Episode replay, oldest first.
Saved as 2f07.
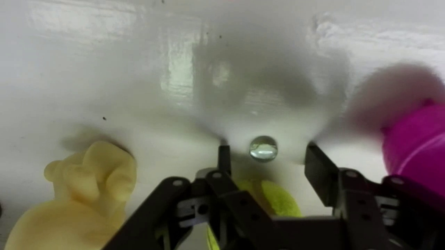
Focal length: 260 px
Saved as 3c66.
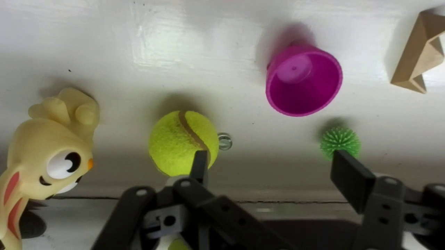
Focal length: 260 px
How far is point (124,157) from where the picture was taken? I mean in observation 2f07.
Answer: 16.7 cm
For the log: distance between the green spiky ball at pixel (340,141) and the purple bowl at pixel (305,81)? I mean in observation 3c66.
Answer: 7.5 cm
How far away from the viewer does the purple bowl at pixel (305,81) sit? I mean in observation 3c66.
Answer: 22.8 cm
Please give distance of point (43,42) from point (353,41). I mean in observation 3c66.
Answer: 25.3 cm
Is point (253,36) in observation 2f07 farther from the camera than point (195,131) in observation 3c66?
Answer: no
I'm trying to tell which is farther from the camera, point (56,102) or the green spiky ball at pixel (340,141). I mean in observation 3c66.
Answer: the green spiky ball at pixel (340,141)
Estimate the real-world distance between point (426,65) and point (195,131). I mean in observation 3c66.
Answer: 19.5 cm
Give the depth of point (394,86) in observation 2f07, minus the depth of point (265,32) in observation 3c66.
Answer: -6.6 cm
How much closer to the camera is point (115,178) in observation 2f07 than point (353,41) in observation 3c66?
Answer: 6.7 cm
